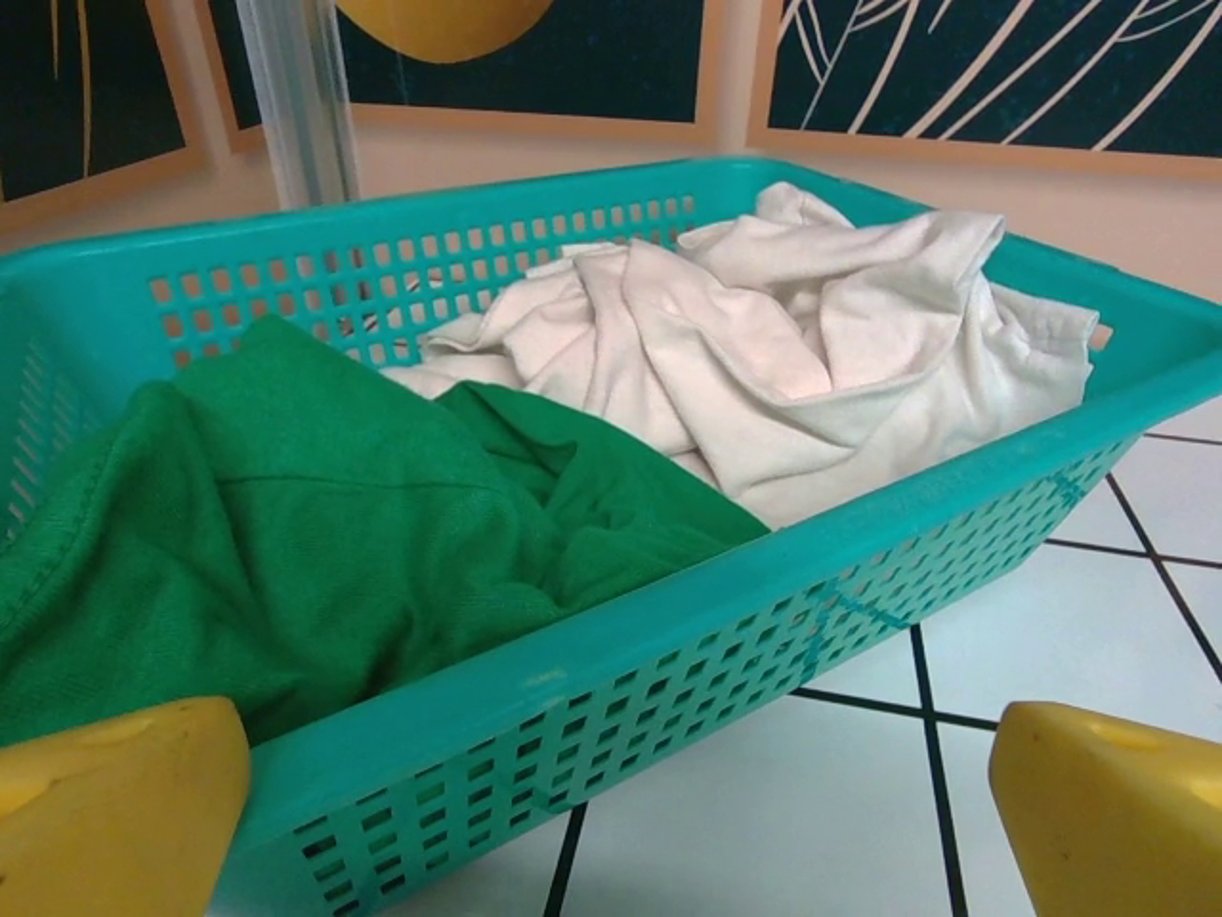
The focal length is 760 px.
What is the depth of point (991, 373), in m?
0.284
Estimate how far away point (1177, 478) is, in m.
0.344
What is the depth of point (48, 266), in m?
0.256
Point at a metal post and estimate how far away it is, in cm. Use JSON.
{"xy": [316, 106], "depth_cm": 44.9}
